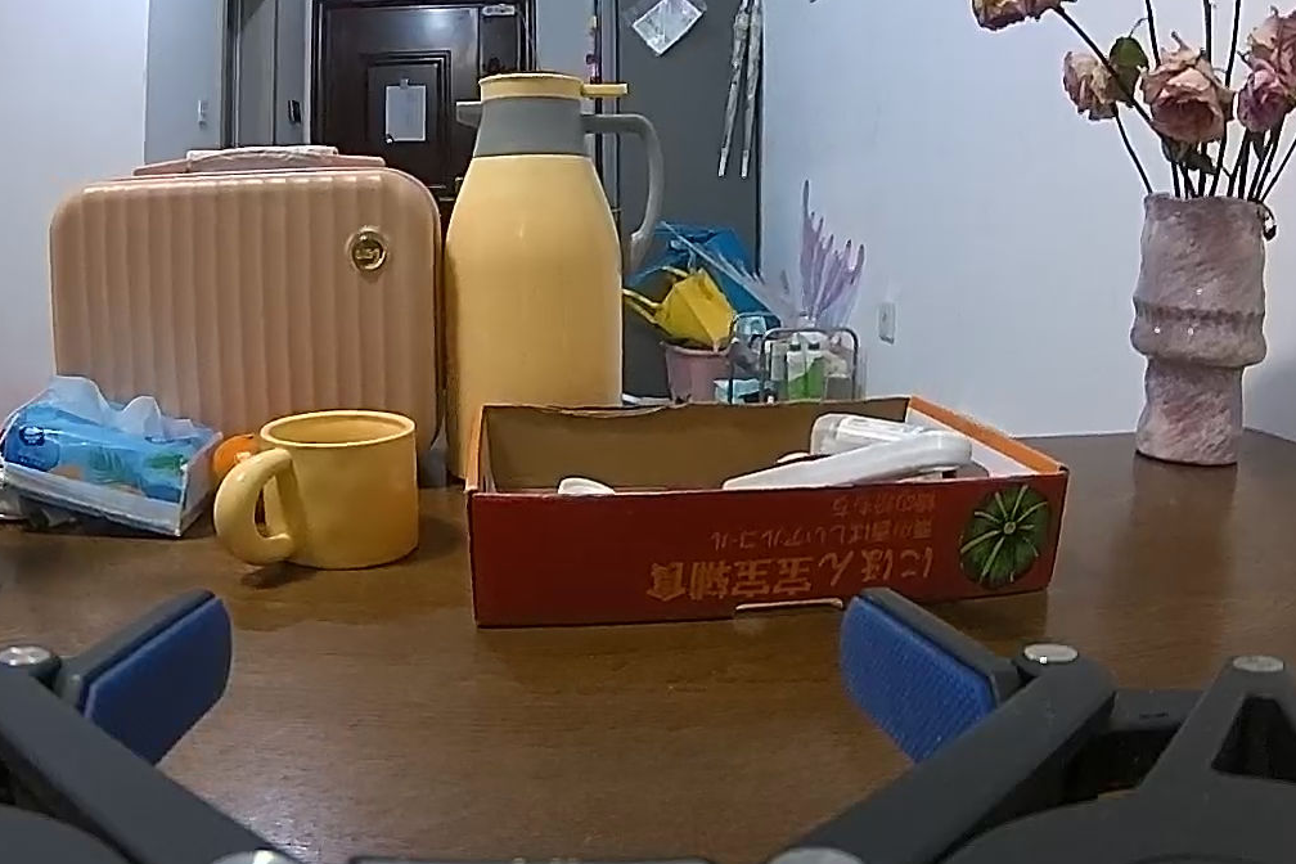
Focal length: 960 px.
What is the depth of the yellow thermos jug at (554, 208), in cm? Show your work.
Real size ≈ 24.9 cm
Edges: (538, 403), (566, 75)
Size in the image = √((566 − 538)² + (403 − 75)²) = 329 px
Distance = focal length × real size ÷ size in the image = 960 × 24.9 ÷ 329 = 72.7 cm
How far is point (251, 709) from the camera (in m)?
0.38
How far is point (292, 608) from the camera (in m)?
0.49
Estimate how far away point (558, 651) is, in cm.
44.4
